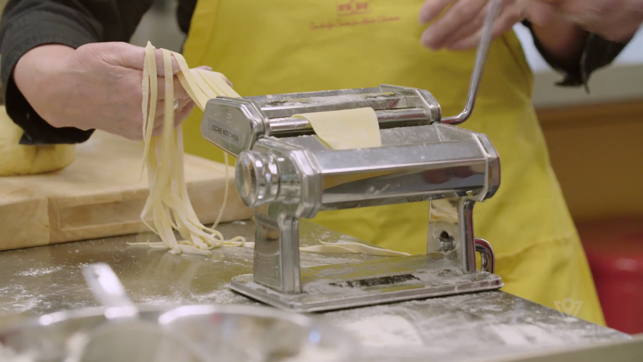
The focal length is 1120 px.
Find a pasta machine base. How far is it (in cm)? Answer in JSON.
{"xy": [372, 282], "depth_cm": 84.6}
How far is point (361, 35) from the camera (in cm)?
116.5
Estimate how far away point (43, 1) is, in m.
1.101
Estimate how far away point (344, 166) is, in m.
0.796
